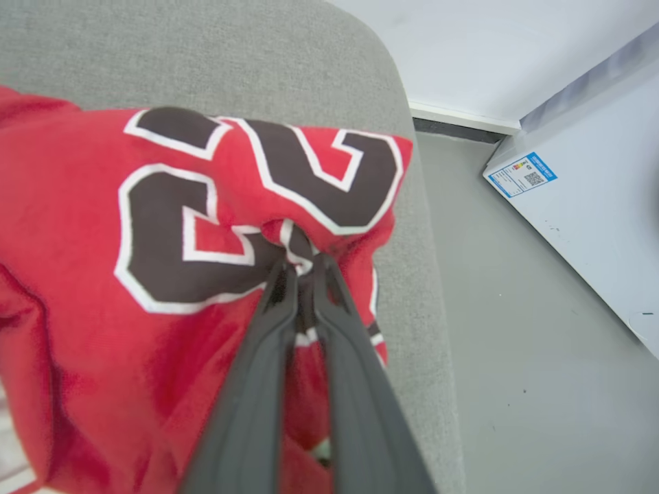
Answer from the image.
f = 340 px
Q1. From the camera's viewpoint, is pixel (x=287, y=107) closer in than pixel (x=589, y=338)? (yes/no)
A1. yes

Q2. Check whether the distance from the camera to pixel (x=35, y=61) exceeds 29 cm. (yes/no)
A2. no

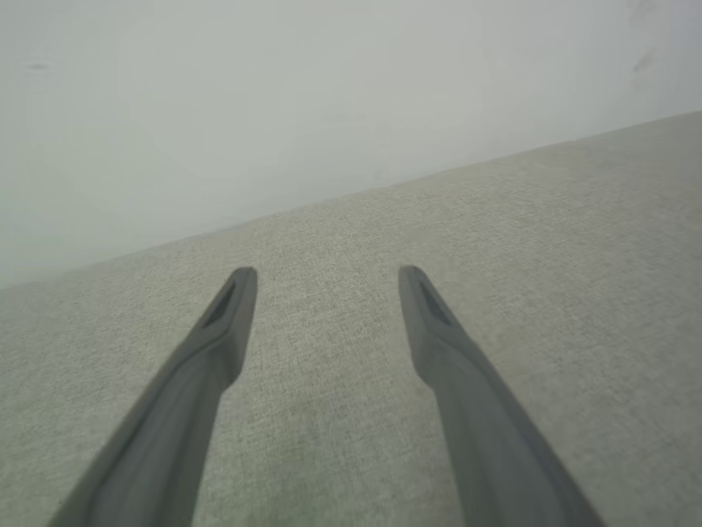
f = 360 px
Q3. From the camera's viewpoint, is pixel (x=114, y=365) closer in than pixel (x=88, y=274)? (yes/no)
A3. yes

Q4. Check whether the distance from the camera to pixel (x=72, y=392) exceeds 12 cm. (yes/no)
A4. yes

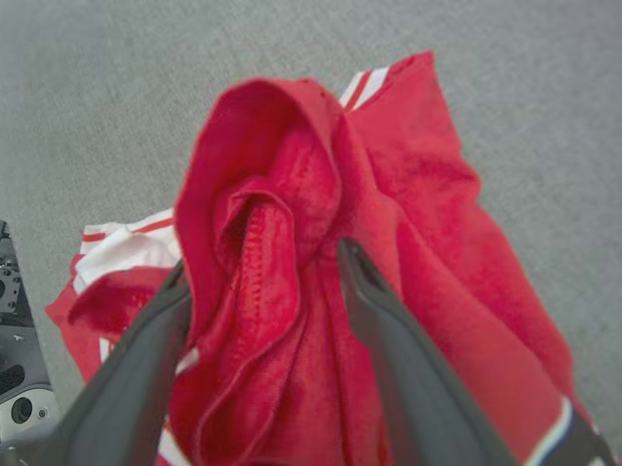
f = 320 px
Q5. From the camera's viewpoint, is pixel (x=55, y=51) closer in than pixel (x=352, y=108)? (yes/no)
A5. no

Q6. Check whether the distance from the camera to pixel (x=299, y=47) exceeds 6.4 cm. (yes/no)
A6. yes

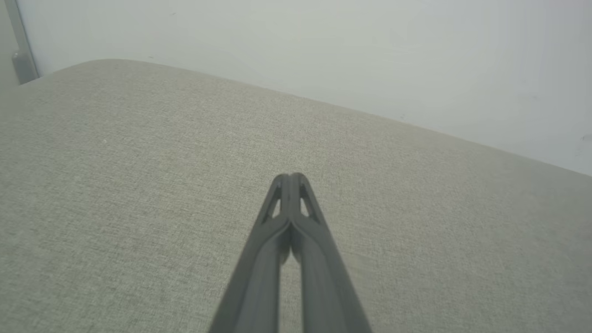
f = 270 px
Q7. From the camera's viewpoint, is pixel (x=493, y=257) closer in than pixel (x=222, y=19)? (yes/no)
A7. yes

Q8. Check whether the distance from the camera to pixel (x=114, y=263) exceeds 11 cm. (yes/no)
A8. yes

